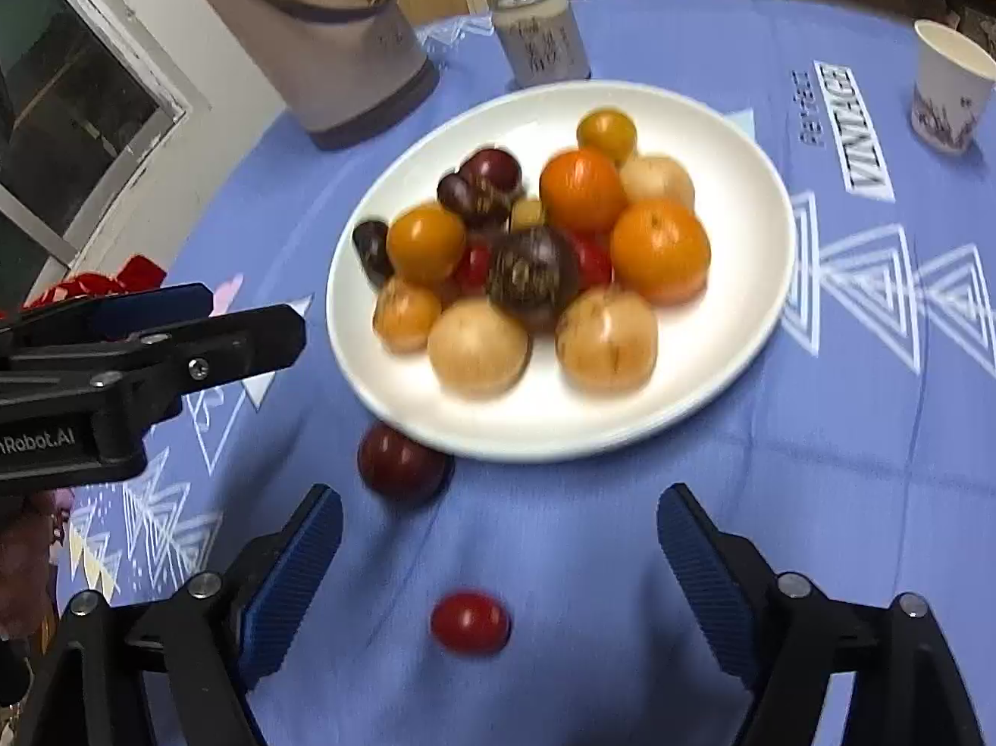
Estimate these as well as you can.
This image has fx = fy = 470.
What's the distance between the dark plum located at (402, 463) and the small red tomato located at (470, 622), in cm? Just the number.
7.3
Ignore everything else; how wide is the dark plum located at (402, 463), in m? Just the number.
0.041
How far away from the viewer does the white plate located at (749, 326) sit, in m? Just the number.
0.173
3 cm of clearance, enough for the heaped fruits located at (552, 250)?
no
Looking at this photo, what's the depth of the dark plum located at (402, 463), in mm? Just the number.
195
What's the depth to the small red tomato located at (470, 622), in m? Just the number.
0.165
